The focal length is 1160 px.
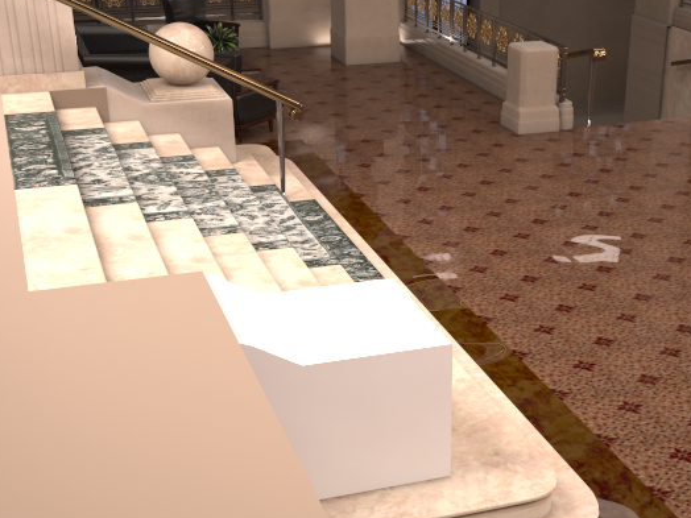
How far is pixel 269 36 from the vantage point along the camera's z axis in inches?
613

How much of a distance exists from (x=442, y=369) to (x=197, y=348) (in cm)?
108

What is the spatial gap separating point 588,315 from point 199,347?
132 inches

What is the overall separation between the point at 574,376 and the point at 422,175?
3998mm

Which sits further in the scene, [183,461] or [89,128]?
[89,128]

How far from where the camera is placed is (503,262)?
8.16 meters

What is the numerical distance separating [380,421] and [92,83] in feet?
16.6

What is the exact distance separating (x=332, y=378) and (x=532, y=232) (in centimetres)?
420

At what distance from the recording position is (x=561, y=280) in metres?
7.83

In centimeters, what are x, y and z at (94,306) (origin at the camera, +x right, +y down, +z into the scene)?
(-107, 21, 505)

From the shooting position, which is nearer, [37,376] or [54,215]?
[37,376]

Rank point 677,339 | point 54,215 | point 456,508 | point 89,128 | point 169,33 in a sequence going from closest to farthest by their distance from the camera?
1. point 456,508
2. point 54,215
3. point 677,339
4. point 89,128
5. point 169,33

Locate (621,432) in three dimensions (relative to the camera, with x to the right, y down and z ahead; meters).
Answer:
(1.42, 0.89, 5.83)

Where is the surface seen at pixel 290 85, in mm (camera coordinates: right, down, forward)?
(-610, -1965, 13579)

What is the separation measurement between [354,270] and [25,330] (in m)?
3.13

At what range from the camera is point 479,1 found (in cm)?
2338

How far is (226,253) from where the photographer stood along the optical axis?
6755mm

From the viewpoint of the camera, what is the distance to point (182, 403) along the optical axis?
4.19 m

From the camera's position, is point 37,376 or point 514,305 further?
point 514,305

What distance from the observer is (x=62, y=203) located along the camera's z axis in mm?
6397

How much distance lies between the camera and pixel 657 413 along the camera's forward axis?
19.8 feet

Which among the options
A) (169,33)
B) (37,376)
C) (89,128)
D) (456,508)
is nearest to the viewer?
(37,376)

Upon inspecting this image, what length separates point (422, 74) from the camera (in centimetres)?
1406
